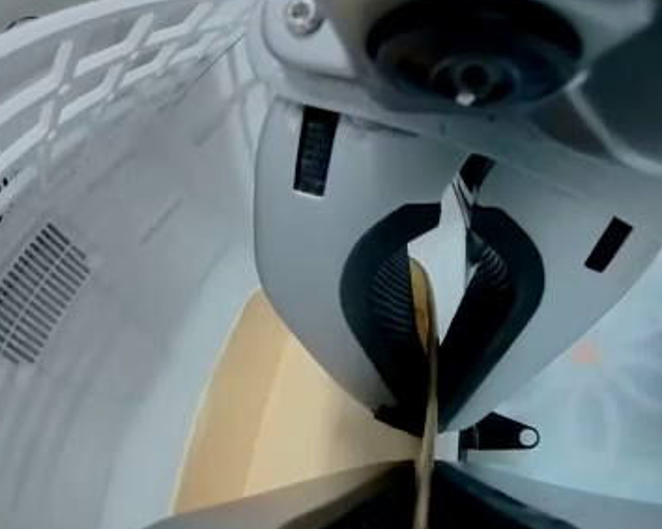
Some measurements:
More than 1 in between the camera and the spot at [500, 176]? yes
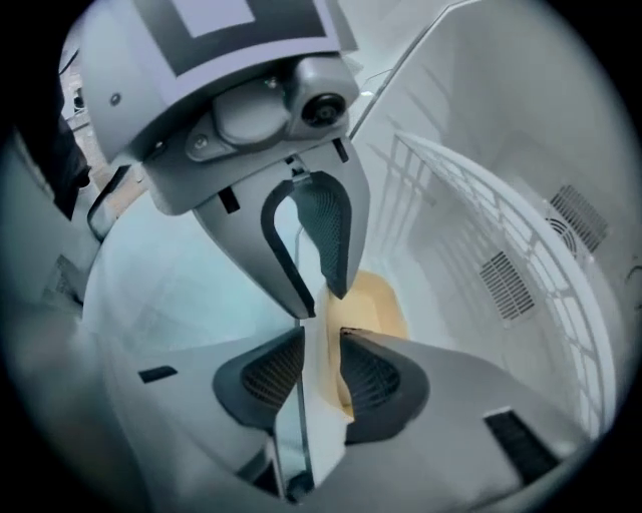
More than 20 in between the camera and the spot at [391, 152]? no
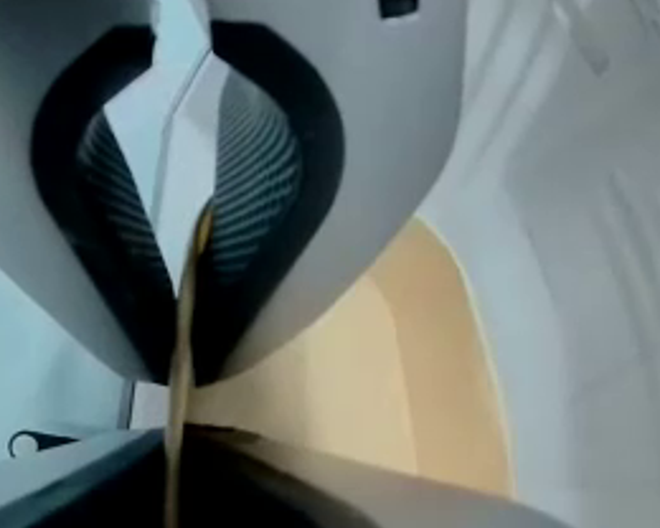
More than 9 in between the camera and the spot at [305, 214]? no
